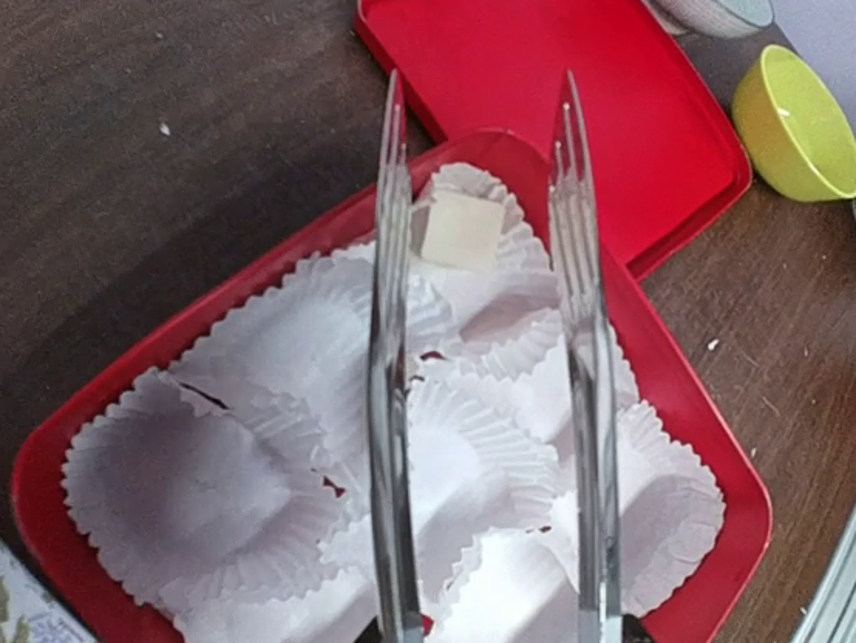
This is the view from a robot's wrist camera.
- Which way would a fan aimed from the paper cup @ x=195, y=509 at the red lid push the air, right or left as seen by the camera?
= right
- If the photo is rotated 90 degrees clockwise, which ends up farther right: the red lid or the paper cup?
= the red lid
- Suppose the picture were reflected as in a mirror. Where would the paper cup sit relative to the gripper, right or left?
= right
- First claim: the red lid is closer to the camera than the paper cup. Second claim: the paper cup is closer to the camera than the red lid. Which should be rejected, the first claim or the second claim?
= the first claim
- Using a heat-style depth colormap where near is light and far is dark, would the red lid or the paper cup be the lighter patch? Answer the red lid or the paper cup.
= the paper cup
